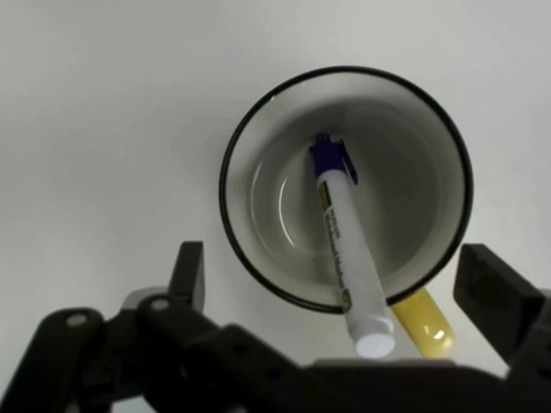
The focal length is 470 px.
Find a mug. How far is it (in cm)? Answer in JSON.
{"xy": [402, 182], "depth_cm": 22.2}
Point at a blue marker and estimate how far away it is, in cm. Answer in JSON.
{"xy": [354, 247], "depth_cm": 17.9}
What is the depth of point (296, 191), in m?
0.26
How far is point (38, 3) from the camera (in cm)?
31.9
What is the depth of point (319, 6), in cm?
27.3
